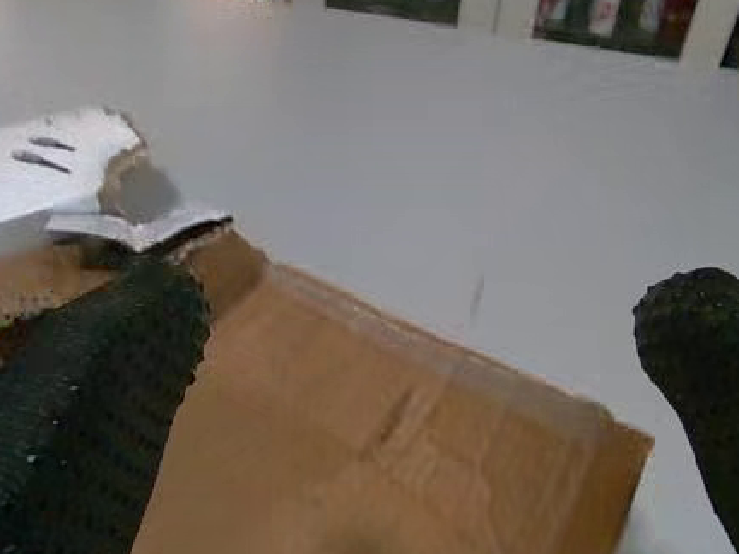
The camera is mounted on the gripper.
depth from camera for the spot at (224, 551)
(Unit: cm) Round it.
19 cm.

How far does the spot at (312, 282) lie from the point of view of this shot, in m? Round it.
0.29 m.

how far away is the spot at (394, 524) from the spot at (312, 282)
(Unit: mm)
120 mm.

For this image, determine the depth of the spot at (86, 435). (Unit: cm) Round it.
7 cm.

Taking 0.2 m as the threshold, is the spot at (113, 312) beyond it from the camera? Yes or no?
No.

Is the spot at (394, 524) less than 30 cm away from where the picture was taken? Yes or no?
Yes.

